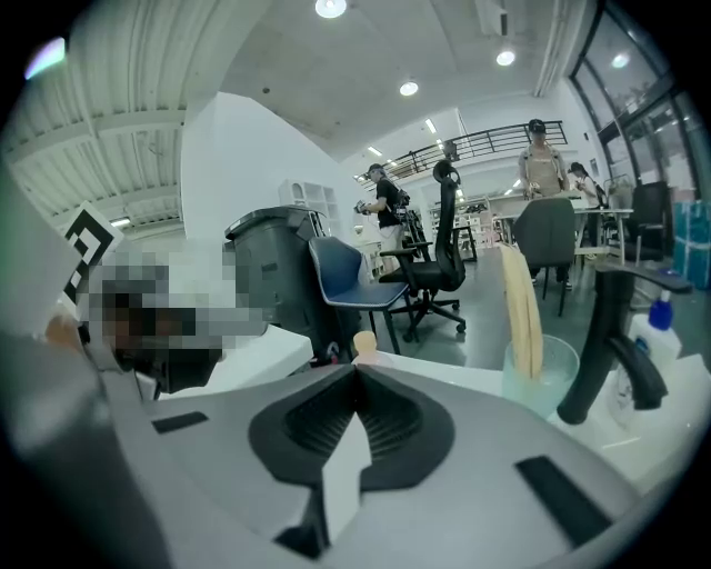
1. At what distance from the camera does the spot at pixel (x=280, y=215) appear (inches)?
32.8 inches
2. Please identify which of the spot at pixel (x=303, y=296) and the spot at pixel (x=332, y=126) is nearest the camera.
the spot at pixel (x=303, y=296)
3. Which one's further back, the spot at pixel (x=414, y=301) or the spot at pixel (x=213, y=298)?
the spot at pixel (x=414, y=301)
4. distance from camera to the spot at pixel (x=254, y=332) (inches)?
19.9 inches
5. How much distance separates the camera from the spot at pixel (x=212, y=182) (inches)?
52.5 inches
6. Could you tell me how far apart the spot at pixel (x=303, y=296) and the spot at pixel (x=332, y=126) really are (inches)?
258.9 inches
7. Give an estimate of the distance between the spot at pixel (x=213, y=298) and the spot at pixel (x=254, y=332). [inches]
27.6 inches
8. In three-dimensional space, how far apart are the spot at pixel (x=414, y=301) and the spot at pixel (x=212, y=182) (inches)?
96.9 inches
